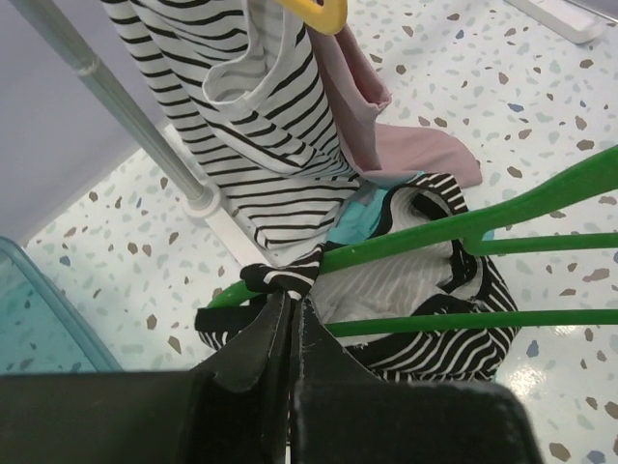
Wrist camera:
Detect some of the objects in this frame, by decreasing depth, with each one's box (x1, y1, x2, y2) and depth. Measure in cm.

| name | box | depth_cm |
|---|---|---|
| clear blue plastic bin | [0, 237, 122, 375] | 49.7 |
| pink cloth | [308, 26, 482, 188] | 48.7 |

